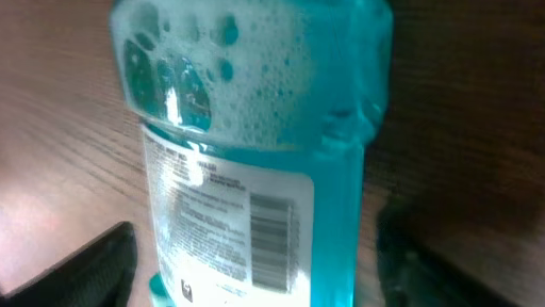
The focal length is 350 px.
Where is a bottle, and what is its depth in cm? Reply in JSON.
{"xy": [251, 31], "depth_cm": 6.4}
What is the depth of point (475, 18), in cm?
7.2
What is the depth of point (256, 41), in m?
0.065
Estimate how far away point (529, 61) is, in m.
0.068
